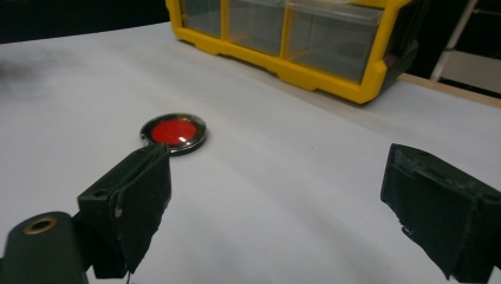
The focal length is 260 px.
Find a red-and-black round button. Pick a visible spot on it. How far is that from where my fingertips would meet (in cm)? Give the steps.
Where the fingertips would meet: pixel (270, 156), depth ≈ 11.2 cm
Red-and-black round button: pixel (176, 129), depth ≈ 24.6 cm
Forward = object depth - fingertip depth = 24.6 - 11.2 = 13.4 cm
Right of the fingertips ≈ -7.9 cm
Down from the fingertips ≈ -1.8 cm
Straight-line distance = √(forward² + right² + down²) = √(13.4² + (-7.9)² + (-1.8)²) = 15.7 cm
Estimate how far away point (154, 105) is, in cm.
29.5
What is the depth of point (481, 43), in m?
1.278
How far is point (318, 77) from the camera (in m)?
0.322
